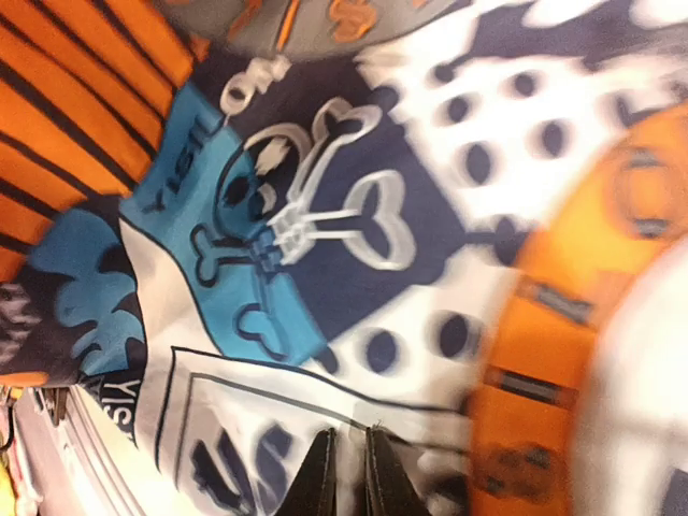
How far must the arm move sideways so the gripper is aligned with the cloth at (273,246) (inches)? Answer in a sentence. Measured sideways from the fingers, the position of the cloth is 1.0 in to the left.
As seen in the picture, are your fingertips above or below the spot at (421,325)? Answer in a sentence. The fingertips appear below the spot at (421,325) in the picture.
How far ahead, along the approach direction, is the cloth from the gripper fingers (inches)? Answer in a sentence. The approach-axis offset between the TCP and the cloth is 2.0 in.
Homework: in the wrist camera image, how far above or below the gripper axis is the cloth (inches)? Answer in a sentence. On the wrist cam picture, the cloth is away from where the fingers aim, vertically, by 1.5 in up.
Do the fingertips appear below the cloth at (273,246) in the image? Yes.
